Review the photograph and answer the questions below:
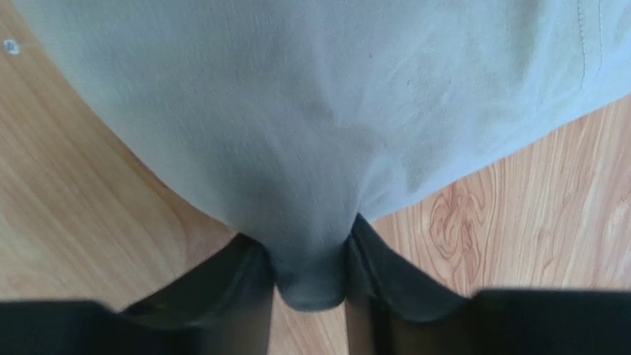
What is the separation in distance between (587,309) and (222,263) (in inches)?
2.99

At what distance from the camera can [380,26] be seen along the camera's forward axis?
5.05 inches

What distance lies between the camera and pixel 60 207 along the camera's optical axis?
0.114 m

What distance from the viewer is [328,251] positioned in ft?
0.410

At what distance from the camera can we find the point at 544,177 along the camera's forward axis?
238mm

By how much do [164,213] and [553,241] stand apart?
0.247 metres

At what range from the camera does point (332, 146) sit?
0.130 meters

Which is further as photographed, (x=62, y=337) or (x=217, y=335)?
(x=217, y=335)

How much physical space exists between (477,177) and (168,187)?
14.0cm

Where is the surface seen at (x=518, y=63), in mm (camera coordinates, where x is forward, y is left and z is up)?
(156, -70, 40)

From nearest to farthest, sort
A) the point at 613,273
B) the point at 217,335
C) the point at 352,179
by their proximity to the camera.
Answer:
the point at 217,335 < the point at 352,179 < the point at 613,273

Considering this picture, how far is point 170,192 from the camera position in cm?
12.9

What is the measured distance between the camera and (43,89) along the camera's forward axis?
99 millimetres

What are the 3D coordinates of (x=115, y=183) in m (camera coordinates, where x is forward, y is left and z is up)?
(0.118, 0.053, -0.002)

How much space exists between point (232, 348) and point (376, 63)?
9.2 cm

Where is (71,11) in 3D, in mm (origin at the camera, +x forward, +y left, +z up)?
(89, 49, 33)

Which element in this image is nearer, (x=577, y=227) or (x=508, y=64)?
(x=508, y=64)

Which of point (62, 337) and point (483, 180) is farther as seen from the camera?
point (483, 180)

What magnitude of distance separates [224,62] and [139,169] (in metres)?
0.038

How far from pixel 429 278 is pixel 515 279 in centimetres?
22.1

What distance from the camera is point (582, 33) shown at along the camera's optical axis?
16.6cm

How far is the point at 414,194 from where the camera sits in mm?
168

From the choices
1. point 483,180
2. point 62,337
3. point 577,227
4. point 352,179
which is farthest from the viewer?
point 577,227
